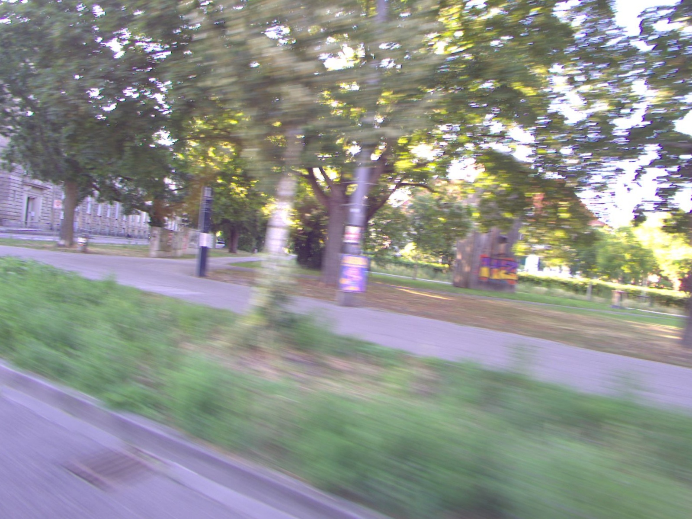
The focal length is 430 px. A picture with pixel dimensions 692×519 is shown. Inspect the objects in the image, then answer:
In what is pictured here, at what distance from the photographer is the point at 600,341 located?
30.7 feet

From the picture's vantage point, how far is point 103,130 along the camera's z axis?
44.7 ft

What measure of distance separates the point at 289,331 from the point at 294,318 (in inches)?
41.0

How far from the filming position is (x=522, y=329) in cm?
1013

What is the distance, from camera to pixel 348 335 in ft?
23.4

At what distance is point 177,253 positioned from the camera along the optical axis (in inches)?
939

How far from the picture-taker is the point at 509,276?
87.8 ft

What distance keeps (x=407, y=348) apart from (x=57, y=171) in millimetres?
19888

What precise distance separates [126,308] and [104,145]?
815 centimetres

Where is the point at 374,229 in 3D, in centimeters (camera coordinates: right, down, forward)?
(201, -204, 2969)

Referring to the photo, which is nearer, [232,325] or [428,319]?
[232,325]

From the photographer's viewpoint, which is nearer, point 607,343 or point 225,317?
point 225,317

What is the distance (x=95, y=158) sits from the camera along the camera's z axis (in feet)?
40.7

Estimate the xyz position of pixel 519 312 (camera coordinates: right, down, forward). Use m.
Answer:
(5.93, 1.74, 14.41)

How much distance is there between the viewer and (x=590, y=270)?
3733cm

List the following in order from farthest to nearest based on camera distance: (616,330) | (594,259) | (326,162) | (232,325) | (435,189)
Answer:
(594,259)
(435,189)
(616,330)
(232,325)
(326,162)

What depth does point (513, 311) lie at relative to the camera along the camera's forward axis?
1453 cm

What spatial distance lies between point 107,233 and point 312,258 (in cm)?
5477

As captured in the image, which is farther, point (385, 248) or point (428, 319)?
point (385, 248)

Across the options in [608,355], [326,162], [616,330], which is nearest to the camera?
[326,162]

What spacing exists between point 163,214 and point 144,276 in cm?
2109

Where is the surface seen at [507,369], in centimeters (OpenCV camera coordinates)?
(231, 151, 602)

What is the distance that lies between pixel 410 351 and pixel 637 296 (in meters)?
40.4
